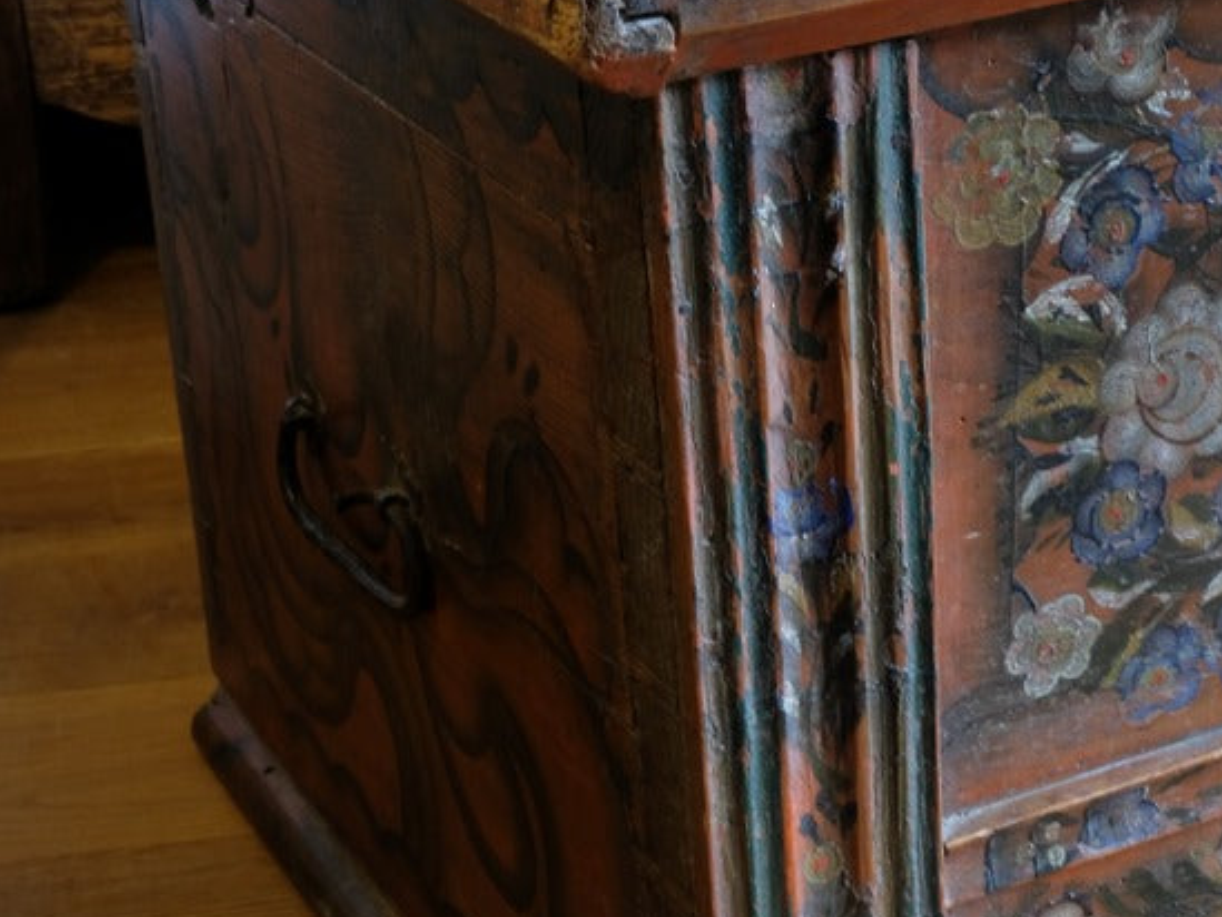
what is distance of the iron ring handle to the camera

About 1.72 m

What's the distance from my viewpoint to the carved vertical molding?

About 1.49 m

